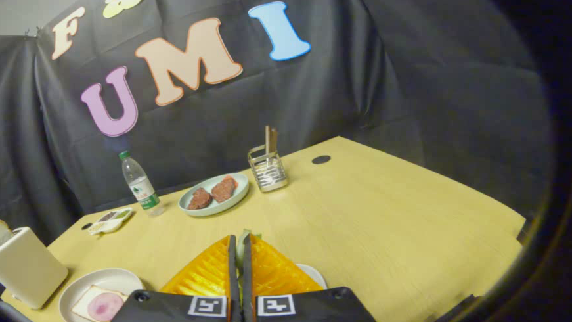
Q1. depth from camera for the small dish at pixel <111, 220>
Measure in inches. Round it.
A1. 21 in

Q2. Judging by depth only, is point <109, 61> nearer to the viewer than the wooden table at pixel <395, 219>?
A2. No

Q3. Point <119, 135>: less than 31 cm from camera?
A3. No

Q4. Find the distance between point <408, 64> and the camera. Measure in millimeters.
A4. 691 mm

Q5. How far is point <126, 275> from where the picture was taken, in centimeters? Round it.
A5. 26 cm

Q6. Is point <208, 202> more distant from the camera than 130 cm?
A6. No

